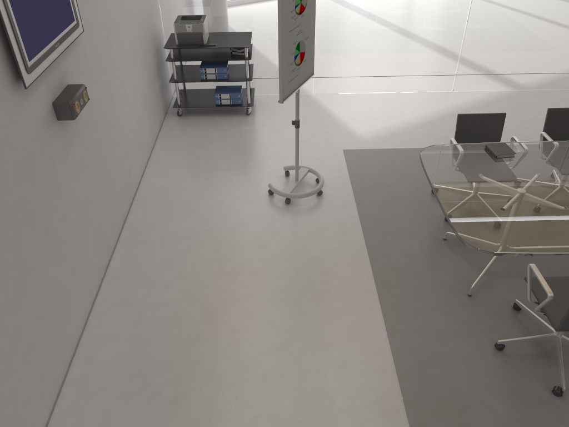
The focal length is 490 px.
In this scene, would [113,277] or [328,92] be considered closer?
[113,277]

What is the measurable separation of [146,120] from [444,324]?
11.8 ft

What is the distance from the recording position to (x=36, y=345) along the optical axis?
2766mm

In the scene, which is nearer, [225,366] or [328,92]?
[225,366]

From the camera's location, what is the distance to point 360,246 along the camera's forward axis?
4103 millimetres

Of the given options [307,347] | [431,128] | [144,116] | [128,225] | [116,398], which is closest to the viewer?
[116,398]

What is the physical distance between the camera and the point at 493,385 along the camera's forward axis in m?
3.04

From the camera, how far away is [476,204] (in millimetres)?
3326

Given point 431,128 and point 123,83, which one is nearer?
point 123,83

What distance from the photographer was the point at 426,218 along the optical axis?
14.4 feet

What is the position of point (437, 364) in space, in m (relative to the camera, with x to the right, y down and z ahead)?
(0.98, 0.97, 3.16)

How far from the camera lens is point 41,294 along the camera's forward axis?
284 cm

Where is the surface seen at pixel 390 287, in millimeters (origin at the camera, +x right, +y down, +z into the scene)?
(798, 555, 3717)

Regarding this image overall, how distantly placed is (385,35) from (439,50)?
0.75 m

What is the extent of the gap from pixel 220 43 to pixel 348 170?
7.06 feet

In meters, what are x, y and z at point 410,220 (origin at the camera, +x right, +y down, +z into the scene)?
(1.12, 0.06, 4.37)

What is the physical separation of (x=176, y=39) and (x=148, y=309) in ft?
11.1

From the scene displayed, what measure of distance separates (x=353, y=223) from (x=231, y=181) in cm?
132

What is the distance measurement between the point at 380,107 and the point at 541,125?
1885 mm

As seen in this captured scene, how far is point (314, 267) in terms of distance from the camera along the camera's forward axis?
390 cm

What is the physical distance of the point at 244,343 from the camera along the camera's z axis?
3.32m

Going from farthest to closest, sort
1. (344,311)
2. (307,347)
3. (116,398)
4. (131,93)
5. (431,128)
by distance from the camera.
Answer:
(431,128) → (131,93) → (344,311) → (307,347) → (116,398)

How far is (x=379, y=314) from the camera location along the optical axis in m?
3.51
